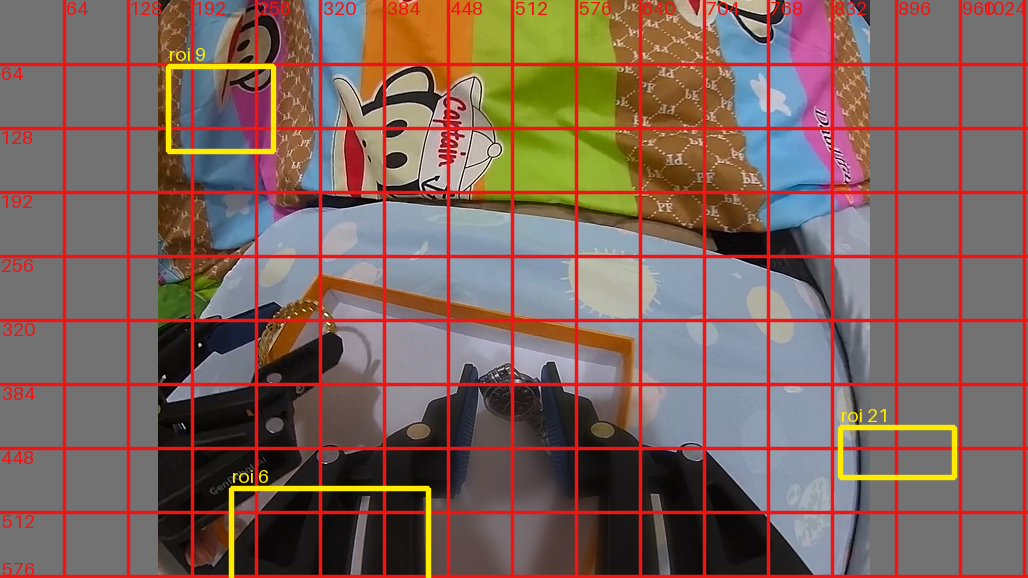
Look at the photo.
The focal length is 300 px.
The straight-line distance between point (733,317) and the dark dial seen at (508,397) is 17.1 cm.
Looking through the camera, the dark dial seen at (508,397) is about 11.8 cm away.
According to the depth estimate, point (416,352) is 17.6 cm from the camera.
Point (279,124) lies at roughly 32.8 cm from the camera.
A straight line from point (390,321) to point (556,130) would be 24.4 cm long.
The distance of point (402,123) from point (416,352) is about 25.0 cm.
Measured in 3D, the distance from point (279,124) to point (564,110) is 44.4 cm.
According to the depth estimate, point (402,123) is 27.9 cm from the camera.
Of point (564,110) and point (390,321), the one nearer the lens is point (390,321).
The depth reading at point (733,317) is 17.4 cm.
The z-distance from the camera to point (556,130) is 28.4 cm.
